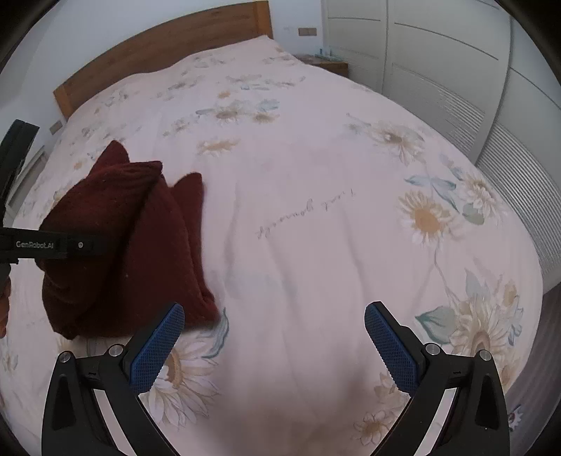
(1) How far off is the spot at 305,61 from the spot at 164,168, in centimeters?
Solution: 157.8
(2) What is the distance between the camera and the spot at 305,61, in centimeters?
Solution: 122.9
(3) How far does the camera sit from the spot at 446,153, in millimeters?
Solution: 321
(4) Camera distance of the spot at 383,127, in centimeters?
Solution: 36.4
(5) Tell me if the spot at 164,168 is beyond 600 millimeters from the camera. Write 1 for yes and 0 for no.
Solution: 0
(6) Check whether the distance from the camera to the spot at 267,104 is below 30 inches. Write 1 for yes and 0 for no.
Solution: 1
